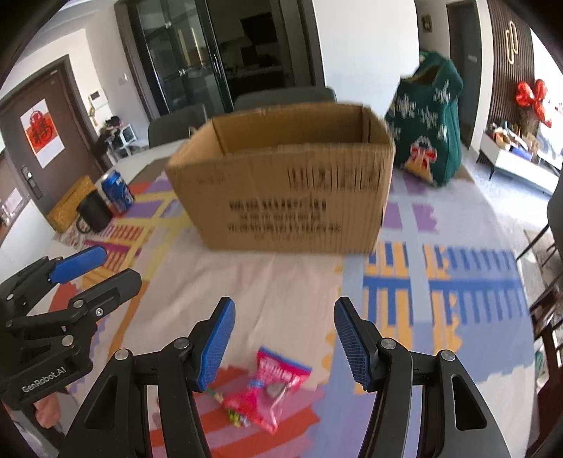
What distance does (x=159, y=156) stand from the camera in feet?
2.21

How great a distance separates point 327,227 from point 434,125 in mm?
265

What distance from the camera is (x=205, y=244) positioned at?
29.2 cm

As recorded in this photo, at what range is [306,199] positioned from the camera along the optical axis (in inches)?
7.98

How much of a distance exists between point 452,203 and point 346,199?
25.7 centimetres

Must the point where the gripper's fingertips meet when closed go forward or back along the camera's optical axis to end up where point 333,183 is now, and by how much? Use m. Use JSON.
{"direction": "forward", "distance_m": 0.054}

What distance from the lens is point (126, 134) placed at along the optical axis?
4.879 feet

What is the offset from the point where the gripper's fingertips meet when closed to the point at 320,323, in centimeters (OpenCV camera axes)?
(3.6, 4.9, 8.8)

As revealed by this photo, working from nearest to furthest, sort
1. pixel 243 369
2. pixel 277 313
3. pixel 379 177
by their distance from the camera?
pixel 379 177, pixel 243 369, pixel 277 313

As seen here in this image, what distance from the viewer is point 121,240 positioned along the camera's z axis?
1.230ft

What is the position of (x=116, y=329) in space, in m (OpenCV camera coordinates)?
(-0.258, 0.133, 0.237)

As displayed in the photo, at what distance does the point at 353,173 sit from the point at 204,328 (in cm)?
15.9

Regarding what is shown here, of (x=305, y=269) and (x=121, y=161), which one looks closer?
(x=305, y=269)

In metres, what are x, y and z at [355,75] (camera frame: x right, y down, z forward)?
(0.417, -0.986, 0.954)

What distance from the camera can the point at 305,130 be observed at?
0.28m

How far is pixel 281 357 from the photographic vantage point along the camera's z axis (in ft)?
0.62

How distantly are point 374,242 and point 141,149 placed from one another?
83.95 inches

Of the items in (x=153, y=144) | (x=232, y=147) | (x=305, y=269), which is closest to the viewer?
(x=305, y=269)

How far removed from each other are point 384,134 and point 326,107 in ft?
0.37

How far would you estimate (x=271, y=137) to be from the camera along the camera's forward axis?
0.29 m

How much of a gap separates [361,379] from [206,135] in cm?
32.6

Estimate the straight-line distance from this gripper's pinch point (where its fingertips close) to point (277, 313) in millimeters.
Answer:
112

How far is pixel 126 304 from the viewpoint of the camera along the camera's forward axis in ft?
0.87

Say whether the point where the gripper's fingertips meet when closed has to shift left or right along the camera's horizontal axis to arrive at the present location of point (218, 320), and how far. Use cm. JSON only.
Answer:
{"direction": "left", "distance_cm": 3.1}

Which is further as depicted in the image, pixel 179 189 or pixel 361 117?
pixel 361 117

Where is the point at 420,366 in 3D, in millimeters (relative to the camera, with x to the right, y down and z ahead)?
(52, 47, 61)

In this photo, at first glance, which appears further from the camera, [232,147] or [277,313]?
[232,147]
